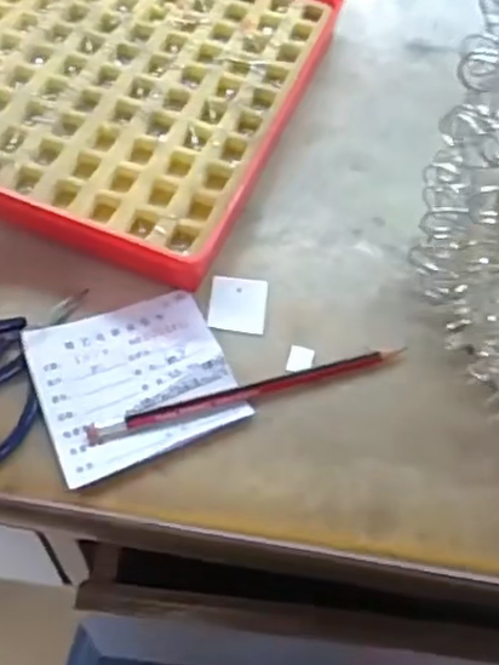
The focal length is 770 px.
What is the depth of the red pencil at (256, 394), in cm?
39.7
